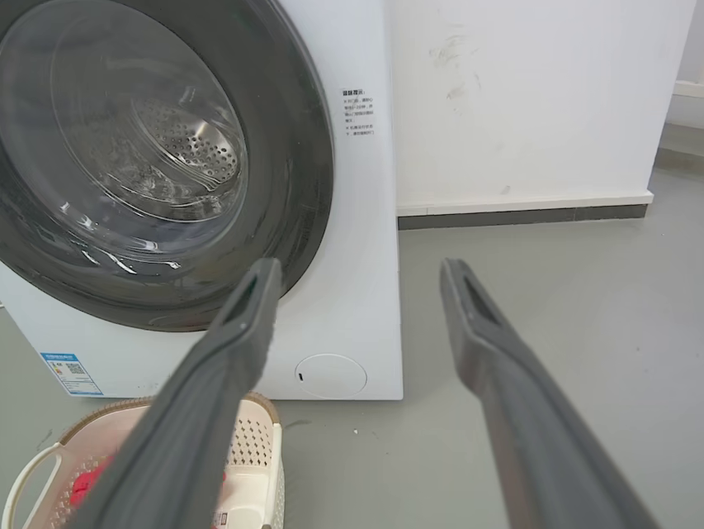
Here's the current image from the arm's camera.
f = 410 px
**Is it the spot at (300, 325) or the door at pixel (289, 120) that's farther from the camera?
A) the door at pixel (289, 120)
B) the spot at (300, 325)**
B

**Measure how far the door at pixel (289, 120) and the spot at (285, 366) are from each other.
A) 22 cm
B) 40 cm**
B

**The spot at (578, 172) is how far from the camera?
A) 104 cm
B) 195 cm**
A

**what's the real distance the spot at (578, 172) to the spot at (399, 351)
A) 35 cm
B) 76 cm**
B

